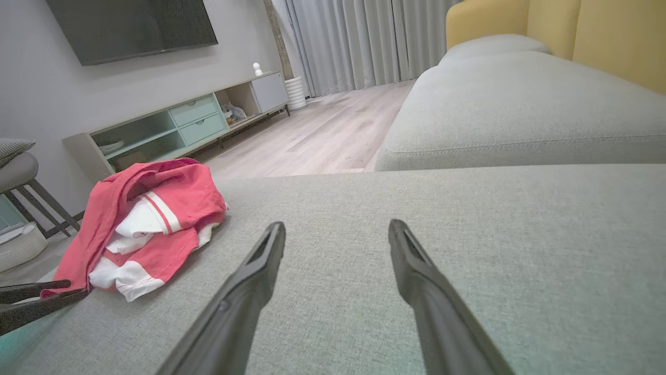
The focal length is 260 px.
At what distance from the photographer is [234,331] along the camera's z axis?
0.212 feet

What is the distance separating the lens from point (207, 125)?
2.102m

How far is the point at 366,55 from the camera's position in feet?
10.792

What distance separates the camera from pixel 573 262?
15.8cm

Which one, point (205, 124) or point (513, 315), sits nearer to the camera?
point (513, 315)

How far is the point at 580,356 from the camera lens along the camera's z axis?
4.57 inches

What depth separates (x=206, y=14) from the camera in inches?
89.63

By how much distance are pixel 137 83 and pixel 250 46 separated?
1388mm

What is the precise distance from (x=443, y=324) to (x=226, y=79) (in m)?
3.085

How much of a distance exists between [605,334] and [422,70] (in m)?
3.613

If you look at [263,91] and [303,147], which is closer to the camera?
[303,147]

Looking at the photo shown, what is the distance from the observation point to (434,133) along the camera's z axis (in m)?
0.506

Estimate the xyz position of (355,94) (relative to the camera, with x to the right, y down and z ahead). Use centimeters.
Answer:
(27.7, -142.3, 318.7)

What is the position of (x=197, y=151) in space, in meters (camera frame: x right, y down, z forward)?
(-1.332, -0.559, 2.505)

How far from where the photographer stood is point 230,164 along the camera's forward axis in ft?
6.227

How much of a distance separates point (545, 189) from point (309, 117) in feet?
8.694

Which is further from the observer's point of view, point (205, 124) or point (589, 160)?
point (205, 124)

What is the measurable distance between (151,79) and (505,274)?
2.637m

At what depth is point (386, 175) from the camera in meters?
0.359

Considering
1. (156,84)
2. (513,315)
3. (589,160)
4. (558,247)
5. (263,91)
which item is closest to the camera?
(513,315)

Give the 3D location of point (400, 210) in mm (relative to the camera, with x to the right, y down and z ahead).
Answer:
(67, 2, 254)

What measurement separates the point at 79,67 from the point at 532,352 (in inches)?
99.09

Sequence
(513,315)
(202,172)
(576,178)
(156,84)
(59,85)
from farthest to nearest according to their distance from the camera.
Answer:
1. (156,84)
2. (59,85)
3. (202,172)
4. (576,178)
5. (513,315)
